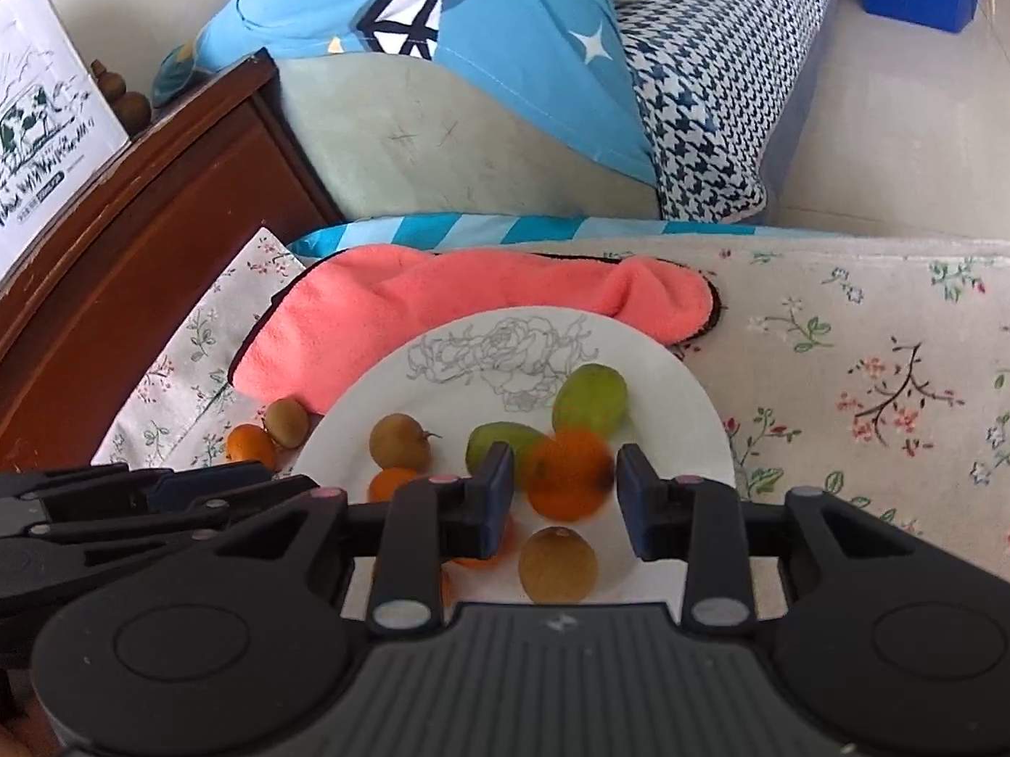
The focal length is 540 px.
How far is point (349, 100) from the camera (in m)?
0.37
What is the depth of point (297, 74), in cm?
37.6
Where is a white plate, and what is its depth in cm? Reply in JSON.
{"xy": [488, 366], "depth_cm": 26.2}
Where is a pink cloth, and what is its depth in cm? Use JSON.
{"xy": [355, 307], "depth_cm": 30.5}
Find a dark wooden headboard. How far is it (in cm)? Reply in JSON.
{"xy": [122, 268], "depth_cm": 31.7}
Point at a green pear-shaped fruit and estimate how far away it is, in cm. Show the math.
Position in the image: (593, 396)
Edge pixels: (557, 394), (627, 404)
Span in the image = √((627 − 557)² + (404 − 394)²) = 71 px
True span ≈ 2.8 cm
Distance from the camera = focal length × true span / span in the image = 540 × 2.8 / 71 = 21.3 cm
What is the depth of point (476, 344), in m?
0.27
